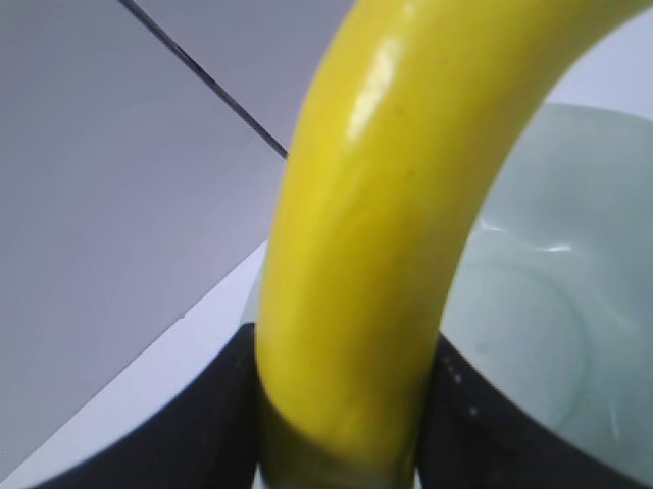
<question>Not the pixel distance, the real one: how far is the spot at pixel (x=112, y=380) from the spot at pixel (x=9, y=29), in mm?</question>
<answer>Roughly 246 millimetres</answer>
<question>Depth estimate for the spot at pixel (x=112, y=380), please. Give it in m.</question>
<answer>Roughly 0.365 metres</answer>
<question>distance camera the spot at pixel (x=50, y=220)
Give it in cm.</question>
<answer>Roughly 27.8 centimetres</answer>
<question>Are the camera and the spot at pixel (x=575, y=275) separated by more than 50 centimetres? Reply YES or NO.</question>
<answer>NO</answer>
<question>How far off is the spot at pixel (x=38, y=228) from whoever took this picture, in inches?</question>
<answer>Roughly 10.9 inches</answer>
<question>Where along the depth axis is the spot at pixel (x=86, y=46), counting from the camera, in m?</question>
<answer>Roughly 0.235 metres</answer>
